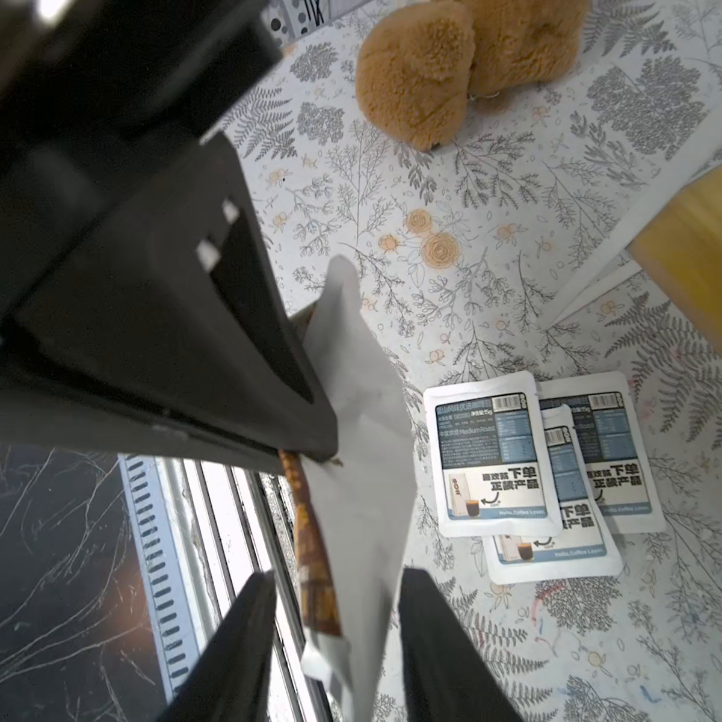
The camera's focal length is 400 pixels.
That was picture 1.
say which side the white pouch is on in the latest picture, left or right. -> Right
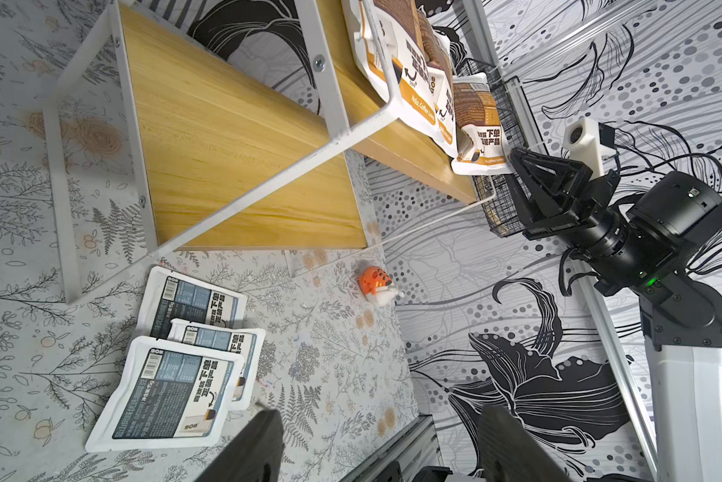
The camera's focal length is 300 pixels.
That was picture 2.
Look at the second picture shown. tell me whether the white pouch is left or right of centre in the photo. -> Left
